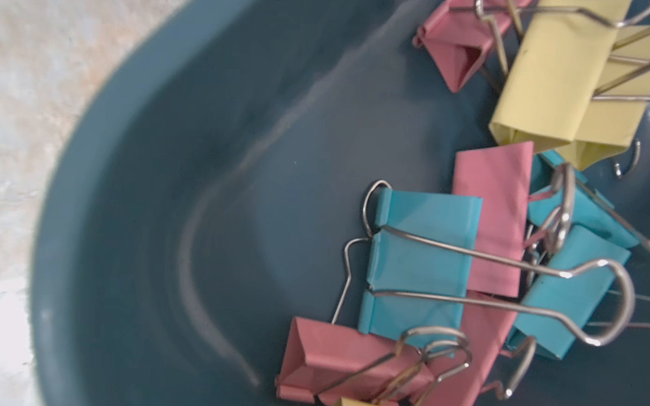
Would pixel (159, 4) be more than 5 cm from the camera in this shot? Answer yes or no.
Yes.
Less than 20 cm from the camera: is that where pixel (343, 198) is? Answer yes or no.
Yes.
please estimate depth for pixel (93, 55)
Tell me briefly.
The distance from the camera to pixel (93, 55) is 9.4 cm.
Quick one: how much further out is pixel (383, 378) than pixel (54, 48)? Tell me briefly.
The range offset of pixel (383, 378) beyond pixel (54, 48) is 2.3 cm.
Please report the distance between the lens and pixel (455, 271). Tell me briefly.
Pixel (455, 271) sits 11.6 cm from the camera.
